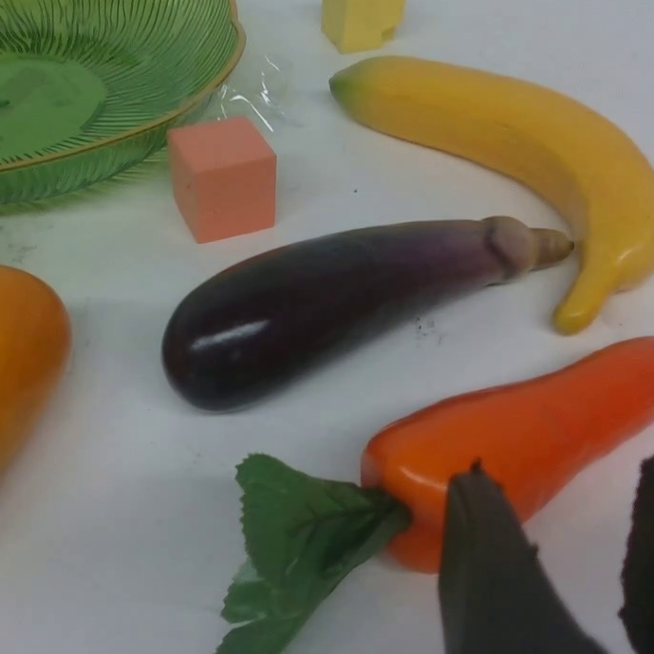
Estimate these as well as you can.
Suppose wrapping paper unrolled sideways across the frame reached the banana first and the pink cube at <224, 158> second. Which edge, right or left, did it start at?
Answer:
Right
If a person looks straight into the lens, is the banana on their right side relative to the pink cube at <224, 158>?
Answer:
No
